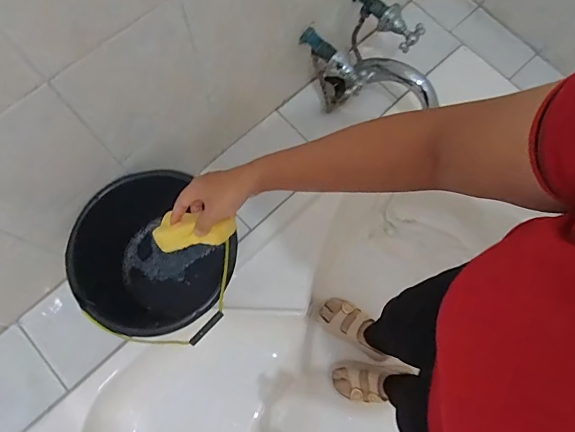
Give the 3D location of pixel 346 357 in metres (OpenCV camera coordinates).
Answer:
(0.173, 0.413, 1.237)

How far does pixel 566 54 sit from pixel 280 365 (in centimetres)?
104.1

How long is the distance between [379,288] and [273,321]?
0.533m

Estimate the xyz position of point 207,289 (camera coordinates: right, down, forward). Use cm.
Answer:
(-16.6, 15.3, 88.3)

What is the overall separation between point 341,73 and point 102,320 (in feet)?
2.123

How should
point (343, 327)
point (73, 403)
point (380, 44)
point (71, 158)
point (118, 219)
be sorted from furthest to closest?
point (343, 327), point (380, 44), point (118, 219), point (73, 403), point (71, 158)

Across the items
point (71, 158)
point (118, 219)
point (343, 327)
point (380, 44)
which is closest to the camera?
point (71, 158)

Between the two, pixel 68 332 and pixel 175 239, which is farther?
pixel 68 332

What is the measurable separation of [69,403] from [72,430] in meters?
0.053

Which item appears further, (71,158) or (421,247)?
(421,247)

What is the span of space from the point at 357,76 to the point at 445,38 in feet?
1.574

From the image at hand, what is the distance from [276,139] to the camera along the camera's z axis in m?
1.082

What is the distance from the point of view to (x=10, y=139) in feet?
1.792

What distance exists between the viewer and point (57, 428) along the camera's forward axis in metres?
0.852

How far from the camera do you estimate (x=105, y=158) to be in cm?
70.1

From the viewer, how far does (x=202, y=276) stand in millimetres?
890

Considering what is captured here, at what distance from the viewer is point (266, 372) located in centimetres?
99.0

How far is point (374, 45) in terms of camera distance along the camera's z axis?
43.80 inches

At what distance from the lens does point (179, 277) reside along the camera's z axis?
88.5 cm

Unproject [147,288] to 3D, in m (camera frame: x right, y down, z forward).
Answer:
(-0.286, 0.148, 0.867)

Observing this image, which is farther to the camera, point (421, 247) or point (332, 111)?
point (421, 247)

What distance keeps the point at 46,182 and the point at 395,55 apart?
35.24 inches

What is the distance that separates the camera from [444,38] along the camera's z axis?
1.151m
